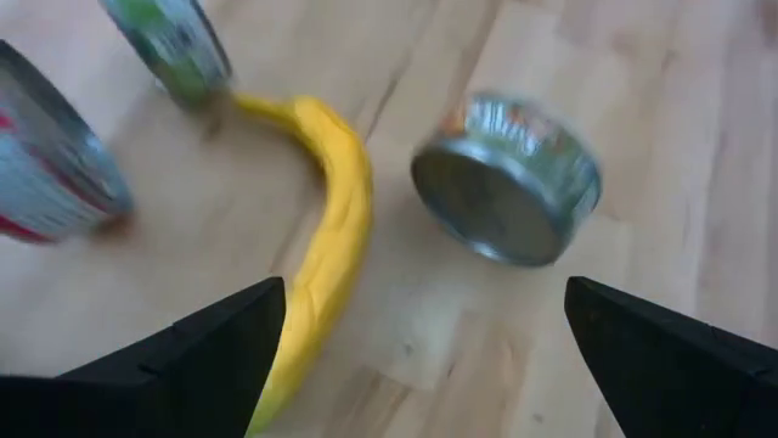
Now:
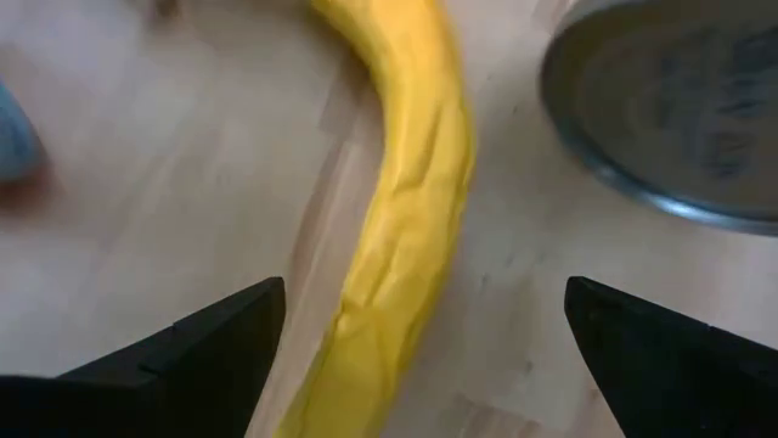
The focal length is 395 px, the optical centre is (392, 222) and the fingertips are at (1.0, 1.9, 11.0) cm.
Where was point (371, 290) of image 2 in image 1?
[308, 279]
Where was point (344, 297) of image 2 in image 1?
[294, 283]
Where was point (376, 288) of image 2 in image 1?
[311, 278]
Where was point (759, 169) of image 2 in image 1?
[510, 229]
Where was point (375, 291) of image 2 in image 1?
[311, 280]
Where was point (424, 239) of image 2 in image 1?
[340, 254]
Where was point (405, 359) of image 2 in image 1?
[324, 315]
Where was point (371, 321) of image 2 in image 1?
[306, 294]
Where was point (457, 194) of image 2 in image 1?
[360, 234]
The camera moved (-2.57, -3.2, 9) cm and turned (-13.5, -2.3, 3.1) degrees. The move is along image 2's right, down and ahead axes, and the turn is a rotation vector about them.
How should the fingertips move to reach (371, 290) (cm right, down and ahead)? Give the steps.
Same point in image 1: (308, 279)
Lens distortion: small
With the camera's turn undone = (308, 279) rotated by (13.5, 2.3, -3.1) degrees = (326, 189)
Shift in y = 189 - 290 = -101 px
Pixels from centre = 189 - 222 = -33 px
Depth = (focal length * move down - pixels from centre * move ahead) / shift = (395 * (-3.2) - (-33) * 9) / (-101) = (-1264 - (-297)) / (-101) = -967 / (-101) = 9.6 cm
Right of the camera = (x - centre x) * depth / focal length = (371 - 392) * 9.6 / 395 = -0.5 cm
Down from the camera = (y - centre y) * depth / focal length = (290 - 222) * 9.6 / 395 = 1.7 cm
From the fingertips = (right, down, depth) - fingertips = (-0.5, 1.7, 9.6) - (1.0, 1.9, 11.0) = (-1.5, -0.2, -1.4) cm
Between the fingers? yes
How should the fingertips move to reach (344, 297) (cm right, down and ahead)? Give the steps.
Same point in image 1: (294, 283)
Lens distortion: small
With the camera's turn undone = (294, 283) rotated by (13.5, 2.3, -3.1) degrees = (312, 194)
Shift in y = 194 - 297 = -103 px
Pixels from centre = 194 - 222 = -28 px
Depth = (focal length * move down - pixels from centre * move ahead) / shift = (395 * (-3.2) - (-28) * 9) / (-103) = (-1264 - (-252)) / (-103) = -1012 / (-103) = 9.8 cm
Right of the camera = (x - centre x) * depth / focal length = (344 - 392) * 9.8 / 395 = -1.2 cm
Down from the camera = (y - centre y) * depth / focal length = (297 - 222) * 9.8 / 395 = 1.9 cm
From the fingertips = (right, down, depth) - fingertips = (-1.2, 1.9, 9.8) - (1.0, 1.9, 11.0) = (-2.2, 0.0, -1.2) cm
Between the fingers? maybe
